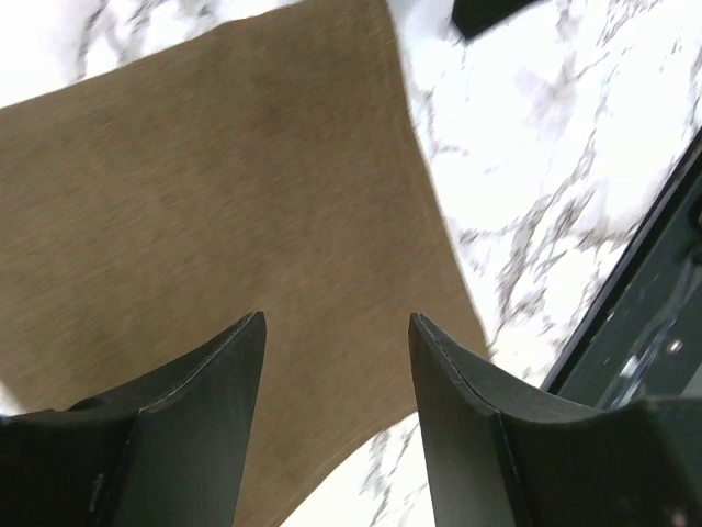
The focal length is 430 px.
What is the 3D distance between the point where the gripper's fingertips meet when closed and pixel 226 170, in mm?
111

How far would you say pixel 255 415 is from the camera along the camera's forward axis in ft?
0.813

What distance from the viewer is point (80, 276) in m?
0.205

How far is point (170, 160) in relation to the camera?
20.7 cm

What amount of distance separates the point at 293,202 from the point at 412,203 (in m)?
0.070

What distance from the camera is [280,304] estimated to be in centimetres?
23.8

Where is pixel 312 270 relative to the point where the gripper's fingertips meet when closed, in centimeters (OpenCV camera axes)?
(-1.7, -1.8, 9.0)

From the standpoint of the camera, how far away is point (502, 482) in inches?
2.28

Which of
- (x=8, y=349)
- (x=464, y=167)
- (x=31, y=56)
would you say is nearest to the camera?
(x=31, y=56)

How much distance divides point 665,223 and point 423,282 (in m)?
0.209

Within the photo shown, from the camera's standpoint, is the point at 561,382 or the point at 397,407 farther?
the point at 561,382

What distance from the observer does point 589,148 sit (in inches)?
11.28

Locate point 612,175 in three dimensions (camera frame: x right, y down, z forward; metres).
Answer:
(0.181, -0.065, 0.298)

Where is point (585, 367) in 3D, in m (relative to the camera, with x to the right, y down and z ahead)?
(0.180, 0.077, 0.332)

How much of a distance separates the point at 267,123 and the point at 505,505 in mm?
200

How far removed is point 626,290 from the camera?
0.328 metres

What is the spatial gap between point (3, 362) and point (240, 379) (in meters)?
0.163

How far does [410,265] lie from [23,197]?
197 millimetres

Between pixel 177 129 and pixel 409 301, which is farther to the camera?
pixel 409 301

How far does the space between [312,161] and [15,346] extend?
0.557 feet

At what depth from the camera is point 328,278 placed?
0.798 ft

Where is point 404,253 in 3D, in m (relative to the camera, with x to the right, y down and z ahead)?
(0.030, -0.009, 0.255)

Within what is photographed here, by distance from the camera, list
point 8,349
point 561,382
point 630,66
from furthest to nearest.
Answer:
point 561,382 → point 630,66 → point 8,349

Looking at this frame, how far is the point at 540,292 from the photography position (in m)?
0.300

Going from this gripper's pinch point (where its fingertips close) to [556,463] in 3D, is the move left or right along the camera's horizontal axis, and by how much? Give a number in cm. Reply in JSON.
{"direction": "right", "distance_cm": 2.9}

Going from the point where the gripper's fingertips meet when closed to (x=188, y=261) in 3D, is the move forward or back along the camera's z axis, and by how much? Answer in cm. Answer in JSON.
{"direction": "forward", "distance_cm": 6.8}
